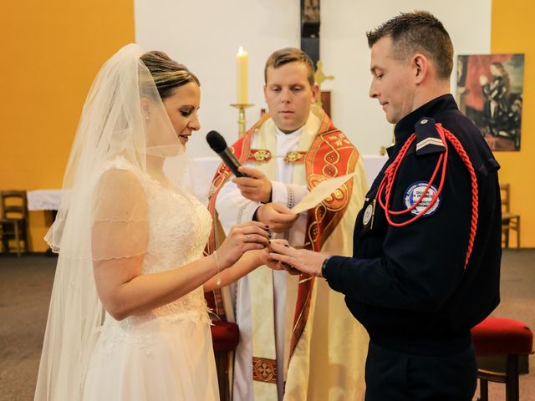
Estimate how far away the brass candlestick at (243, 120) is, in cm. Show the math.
Opposite edges: (232, 103), (240, 136)
True span ≈ 23.0 cm
Span in pixels = sqrt((240 - 232)^2 + (136 - 103)^2) = 34 px
Focal length ≈ 560 px
Distance from the camera = focal length * true span / span in pixels = 560 * 23.0 / 34 = 378.8 cm
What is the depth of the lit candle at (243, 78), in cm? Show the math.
Opposite edges: (242, 46), (242, 104)
True span ≈ 36.3 cm
Span in pixels = 104 - 46 = 58 px
Distance from the camera = focal length * true span / span in pixels = 560 * 36.3 / 58 = 350.5 cm
